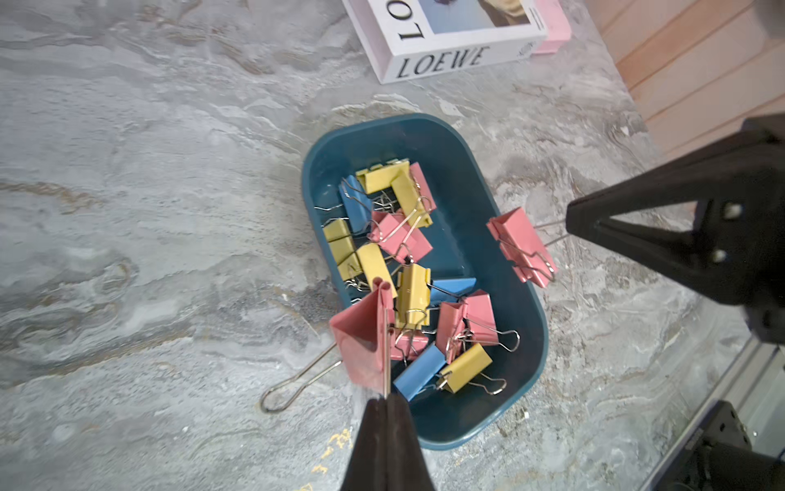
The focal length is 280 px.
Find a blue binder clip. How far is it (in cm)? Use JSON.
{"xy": [410, 382], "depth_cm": 23.9}
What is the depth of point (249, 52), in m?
0.28
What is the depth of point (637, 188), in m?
0.14
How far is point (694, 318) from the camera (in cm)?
42.9
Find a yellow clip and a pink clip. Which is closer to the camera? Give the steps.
Yellow clip: pixel (470, 363), depth ≈ 25.6 cm
Pink clip: pixel (521, 246), depth ≈ 20.7 cm
Depths: 20.7 < 25.6
Closer: pink clip
